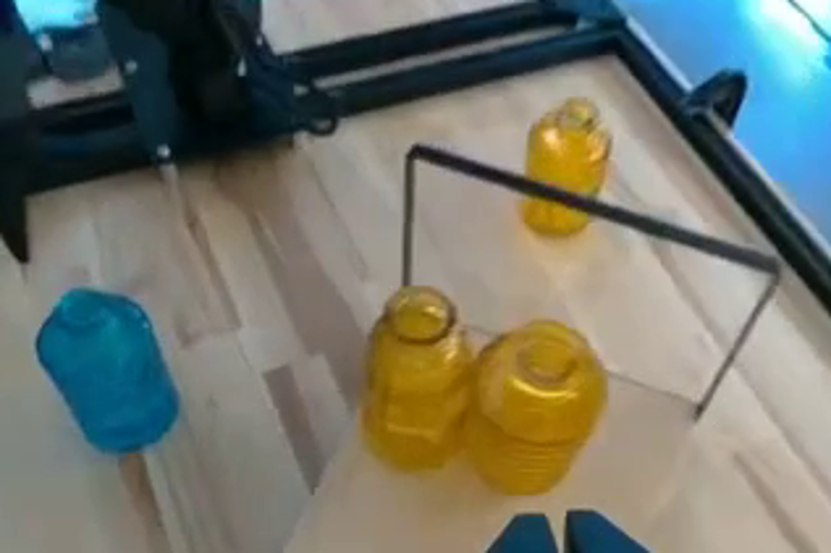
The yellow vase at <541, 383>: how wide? ~6.5 centimeters
